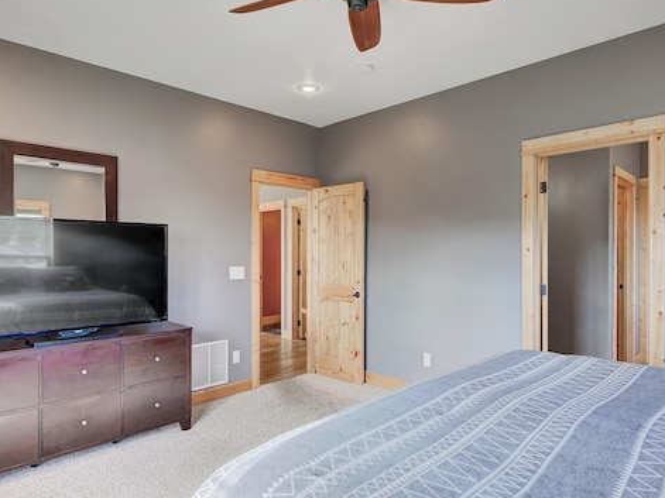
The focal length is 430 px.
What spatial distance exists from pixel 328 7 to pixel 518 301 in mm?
2378

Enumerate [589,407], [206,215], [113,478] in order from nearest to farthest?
[589,407]
[113,478]
[206,215]

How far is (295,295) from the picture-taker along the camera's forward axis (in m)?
6.86

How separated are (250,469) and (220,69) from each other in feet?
10.4

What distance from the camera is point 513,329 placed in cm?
323

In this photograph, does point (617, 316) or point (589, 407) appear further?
point (617, 316)

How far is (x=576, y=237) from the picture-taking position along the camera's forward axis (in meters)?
4.29

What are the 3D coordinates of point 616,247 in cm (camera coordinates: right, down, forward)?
(282, -1, 413)

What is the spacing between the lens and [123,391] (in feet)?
9.65

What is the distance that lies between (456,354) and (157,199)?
2816 millimetres

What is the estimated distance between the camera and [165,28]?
2861 mm

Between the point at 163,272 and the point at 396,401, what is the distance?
8.14 feet

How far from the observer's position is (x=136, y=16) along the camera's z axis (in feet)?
8.94

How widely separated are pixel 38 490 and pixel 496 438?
259 cm

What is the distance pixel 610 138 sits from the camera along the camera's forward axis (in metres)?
2.81

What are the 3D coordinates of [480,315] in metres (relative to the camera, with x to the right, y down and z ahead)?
(1.22, 0.55, 3.44)

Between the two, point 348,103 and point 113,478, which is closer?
point 113,478

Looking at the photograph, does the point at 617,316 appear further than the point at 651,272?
Yes

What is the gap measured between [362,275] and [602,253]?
2.33 meters

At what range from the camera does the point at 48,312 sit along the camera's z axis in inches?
113

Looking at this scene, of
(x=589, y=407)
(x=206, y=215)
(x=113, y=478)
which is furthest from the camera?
(x=206, y=215)

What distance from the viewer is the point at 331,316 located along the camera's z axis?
4.65 meters

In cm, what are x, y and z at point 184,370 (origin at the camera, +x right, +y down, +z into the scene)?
(-108, 90, 323)
